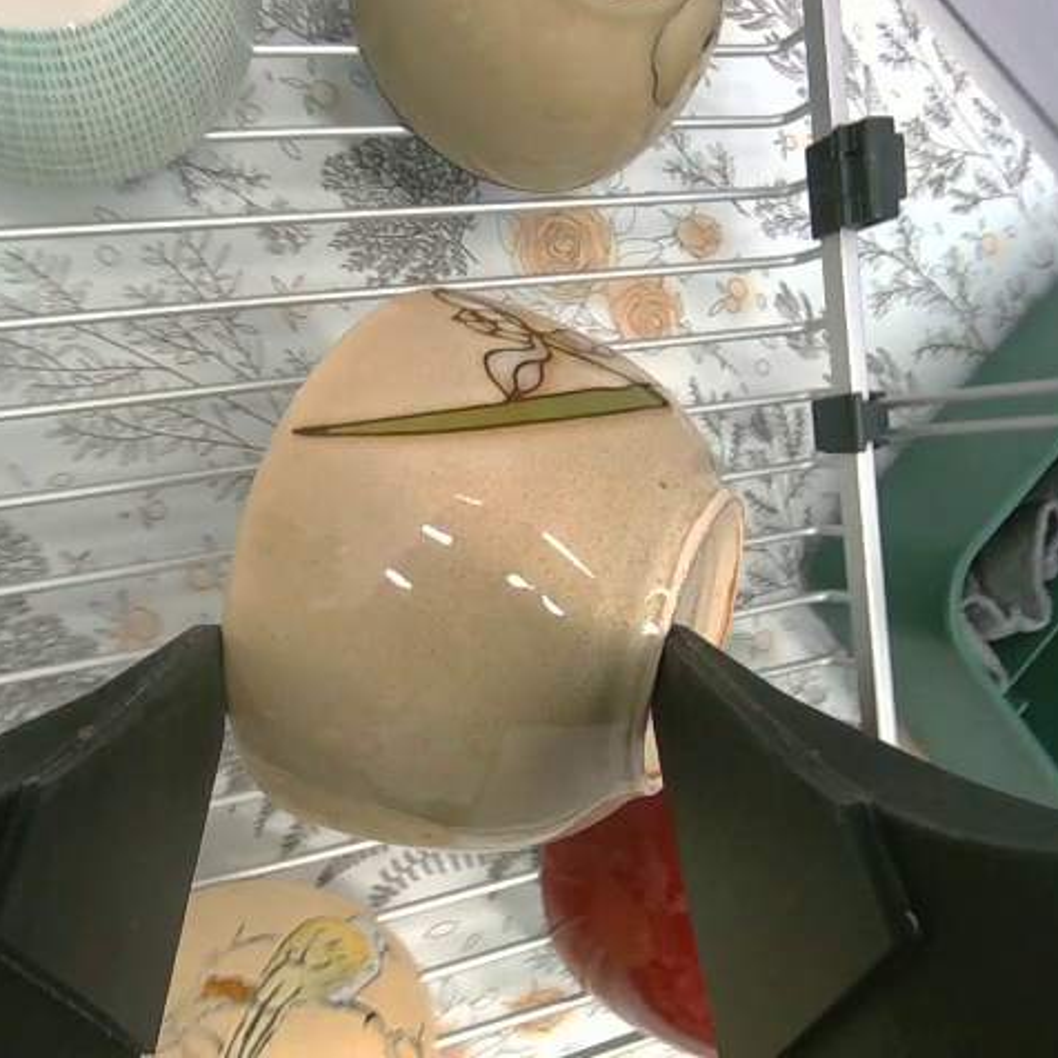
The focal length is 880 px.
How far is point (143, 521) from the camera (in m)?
0.284
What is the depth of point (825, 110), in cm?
27.4
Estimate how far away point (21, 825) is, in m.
0.076
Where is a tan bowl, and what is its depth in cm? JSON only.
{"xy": [541, 90], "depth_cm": 23.0}
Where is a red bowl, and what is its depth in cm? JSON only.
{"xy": [614, 896], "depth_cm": 25.4}
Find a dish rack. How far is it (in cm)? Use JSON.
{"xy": [852, 418], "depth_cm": 28.0}
